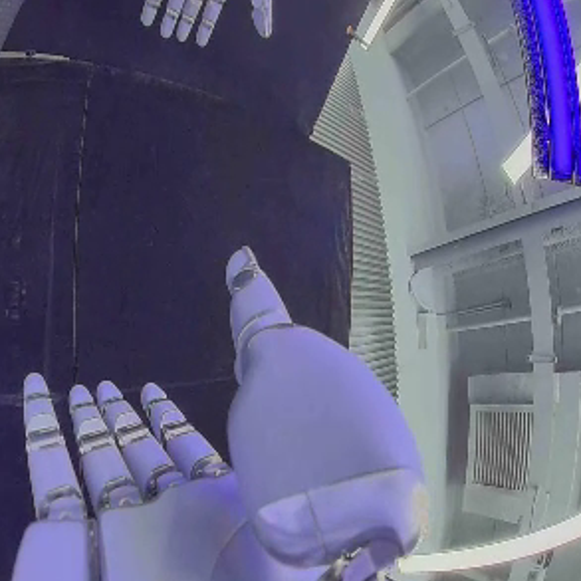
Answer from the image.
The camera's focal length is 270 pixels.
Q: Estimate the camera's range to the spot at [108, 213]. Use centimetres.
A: Maybe 67.1 centimetres.
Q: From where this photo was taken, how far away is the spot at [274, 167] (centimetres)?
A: Roughly 109.4 centimetres from the viewpoint.
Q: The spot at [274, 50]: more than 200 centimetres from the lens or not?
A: No.
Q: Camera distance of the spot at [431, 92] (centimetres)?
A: The spot at [431, 92] sits about 236.5 centimetres away.
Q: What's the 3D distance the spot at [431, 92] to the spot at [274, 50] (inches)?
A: Approximately 90.4 inches.
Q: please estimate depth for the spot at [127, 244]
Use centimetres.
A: Its depth is about 70.8 centimetres.
